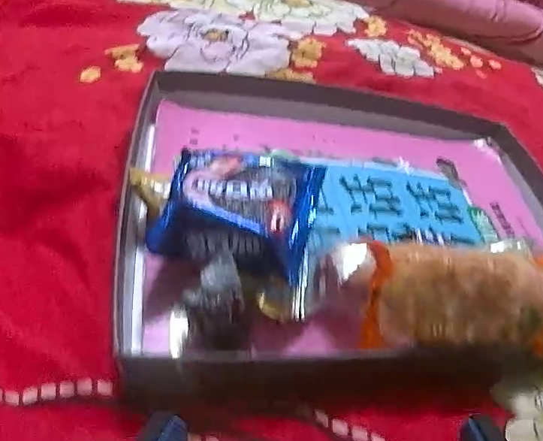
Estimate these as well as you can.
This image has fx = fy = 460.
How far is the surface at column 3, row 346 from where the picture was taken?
Approx. 7 inches

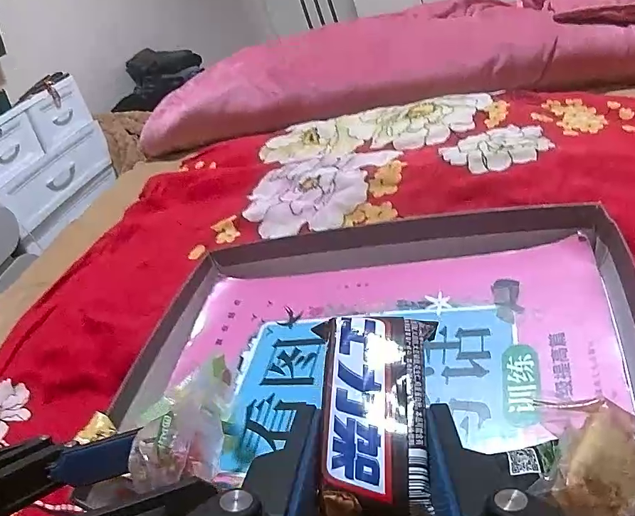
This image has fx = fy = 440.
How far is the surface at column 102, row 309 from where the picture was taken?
Approx. 16 inches

